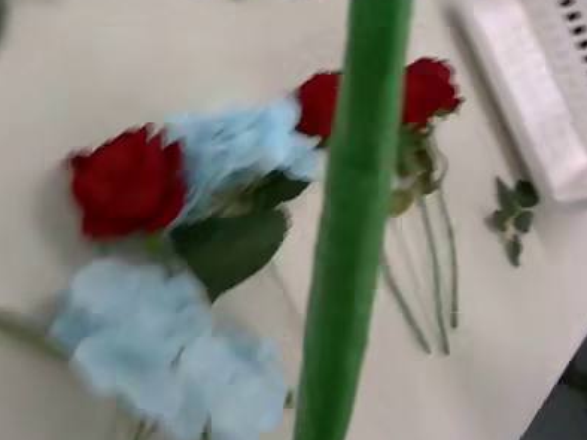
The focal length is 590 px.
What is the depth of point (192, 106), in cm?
51.6
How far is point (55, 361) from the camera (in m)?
0.393
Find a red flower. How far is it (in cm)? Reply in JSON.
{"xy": [426, 90], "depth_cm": 62.9}
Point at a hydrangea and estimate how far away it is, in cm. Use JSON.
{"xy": [213, 152], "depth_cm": 42.3}
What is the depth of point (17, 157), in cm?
41.0
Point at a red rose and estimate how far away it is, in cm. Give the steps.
Location: (128, 182)
Opposite edges: (71, 190), (182, 174)
Apparent size = √((182 - 71)² + (190 - 174)²) = 112 px
Actual size ≈ 7.8 cm
Distance from the camera = focal length × actual size / apparent size = 590 × 7.8 / 112 = 41.1 cm
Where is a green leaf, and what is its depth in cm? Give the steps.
Location: (221, 255)
Opposite edges: (190, 268), (281, 208)
Apparent size = √((281 - 190)² + (268 - 208)²) = 109 px
Actual size ≈ 8.3 cm
Distance from the camera = focal length × actual size / apparent size = 590 × 8.3 / 109 = 44.9 cm
